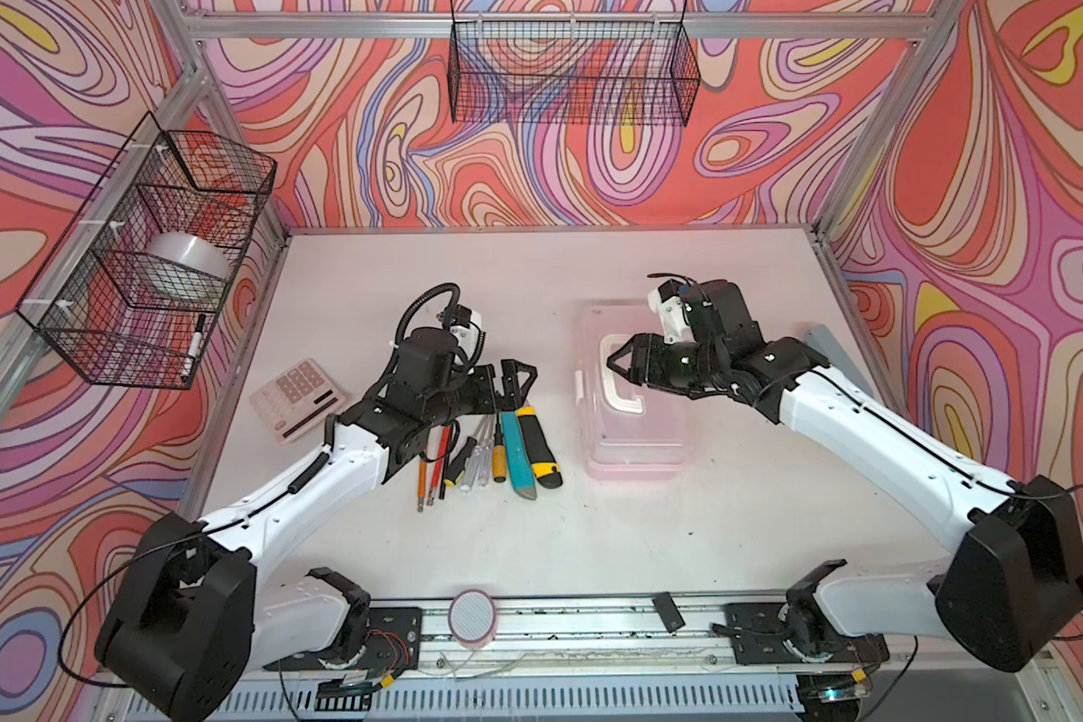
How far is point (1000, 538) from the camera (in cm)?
40.8
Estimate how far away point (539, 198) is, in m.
1.228
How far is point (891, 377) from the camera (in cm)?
105.8
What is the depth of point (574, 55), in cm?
99.6
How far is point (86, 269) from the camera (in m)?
0.678
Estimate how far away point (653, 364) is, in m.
0.723
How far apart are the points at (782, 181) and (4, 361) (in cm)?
127.4
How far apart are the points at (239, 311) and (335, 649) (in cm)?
68.4
